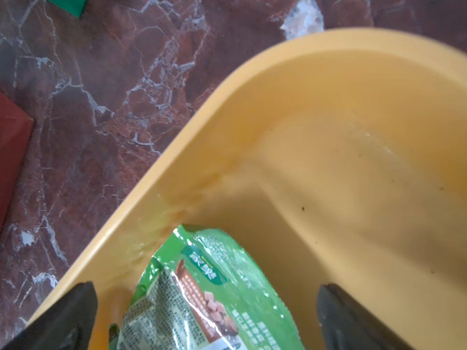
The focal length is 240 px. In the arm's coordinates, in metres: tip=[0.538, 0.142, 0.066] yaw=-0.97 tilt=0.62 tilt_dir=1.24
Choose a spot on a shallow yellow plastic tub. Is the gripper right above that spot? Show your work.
Shallow yellow plastic tub: pixel (362, 154)
Spot straight below the gripper: (225, 268)
Gap right in the picture ~ 0.063 m
Gap up in the picture ~ 0.053 m
Picture right, in the arm's axes = (cos(yaw), sin(yaw)) = (cos(-0.97), sin(-0.97)) = (0.565, -0.825)
Picture up, in the arm's axes = (-sin(yaw), cos(yaw)) = (0.825, 0.565)
Move = gap right * picture right + gap up * picture up = 0.063 * (0.565, -0.825) + 0.053 * (0.825, 0.565) = (0.079, -0.022) m
Goal = tip + move = (0.538, 0.142) + (0.079, -0.022) = (0.617, 0.120) m
Length of the move = sqrt(0.079**2 + (-0.022)**2) = 0.082 m
Lined up (within 0.02 m)? 0.082 >= 0.02, so no
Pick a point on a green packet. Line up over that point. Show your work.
Green packet: pixel (208, 314)
Spot straight below the gripper: (225, 268)
Gap right in the picture ~ -0.006 m
Gap up in the picture ~ -0.020 m
Picture right, in the arm's axes = (cos(yaw), sin(yaw)) = (cos(-0.97), sin(-0.97)) = (0.565, -0.825)
Picture up, in the arm's axes = (-sin(yaw), cos(yaw)) = (0.825, 0.565)
Move = gap right * picture right + gap up * picture up = -0.006 * (0.565, -0.825) + (-0.020) * (0.825, 0.565) = (-0.020, -0.006) m
Goal = tip + move = (0.538, 0.142) + (-0.020, -0.006) = (0.518, 0.136) m
Length of the move = sqrt((-0.020)**2 + (-0.006)**2) = 0.021 m
Already lined up (within 0.02 m)? 0.021 >= 0.02, so no
